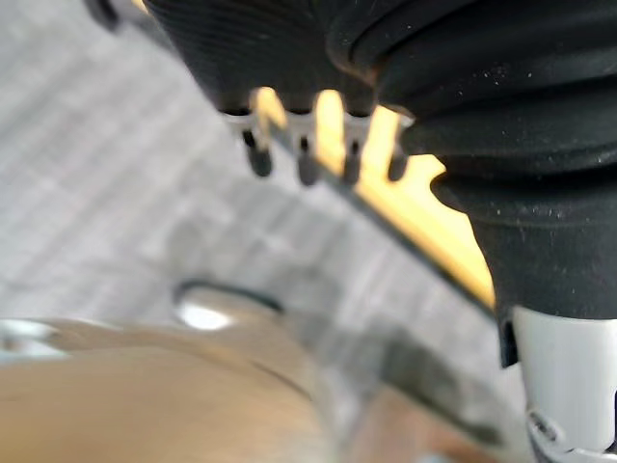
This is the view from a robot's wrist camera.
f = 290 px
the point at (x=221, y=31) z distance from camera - 7.5 centimetres
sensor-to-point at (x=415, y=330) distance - 61.2 centimetres
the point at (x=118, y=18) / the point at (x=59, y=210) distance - 34.9 centimetres
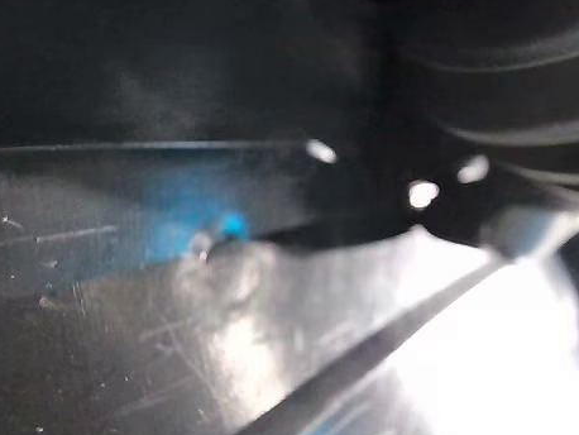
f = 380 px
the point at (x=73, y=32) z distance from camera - 5.0 centimetres
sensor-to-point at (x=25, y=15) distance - 4.6 centimetres
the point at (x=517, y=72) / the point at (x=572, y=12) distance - 0.8 centimetres
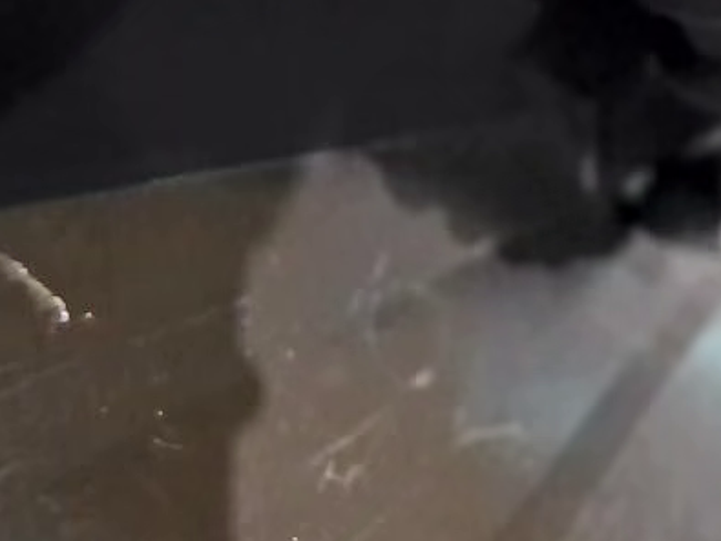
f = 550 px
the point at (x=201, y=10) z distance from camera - 9.3 centimetres
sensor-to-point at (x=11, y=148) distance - 7.6 centimetres
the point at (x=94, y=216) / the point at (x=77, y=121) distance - 1.3 centimetres
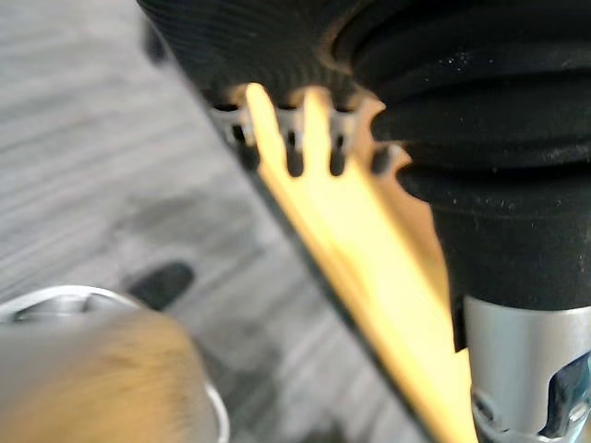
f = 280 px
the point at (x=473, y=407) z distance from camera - 8.6 centimetres
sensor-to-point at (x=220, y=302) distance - 52.6 centimetres
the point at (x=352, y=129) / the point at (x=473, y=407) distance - 12.6 centimetres
